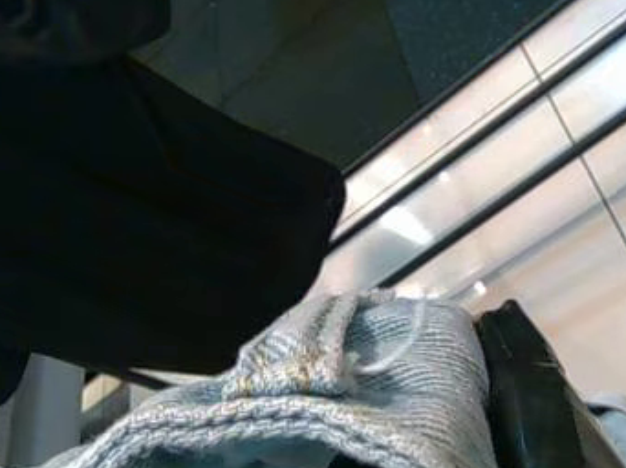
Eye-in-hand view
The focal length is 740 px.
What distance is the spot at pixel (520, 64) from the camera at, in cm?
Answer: That's 104.6 centimetres.
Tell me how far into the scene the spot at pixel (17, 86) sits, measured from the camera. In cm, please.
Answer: Approximately 67.4 centimetres.
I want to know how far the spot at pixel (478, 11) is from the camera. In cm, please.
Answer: About 114.0 centimetres from the camera.
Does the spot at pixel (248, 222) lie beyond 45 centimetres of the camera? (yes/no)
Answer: yes
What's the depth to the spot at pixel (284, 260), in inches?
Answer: Somewhere near 35.2 inches.
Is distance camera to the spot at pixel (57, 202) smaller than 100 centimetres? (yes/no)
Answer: yes
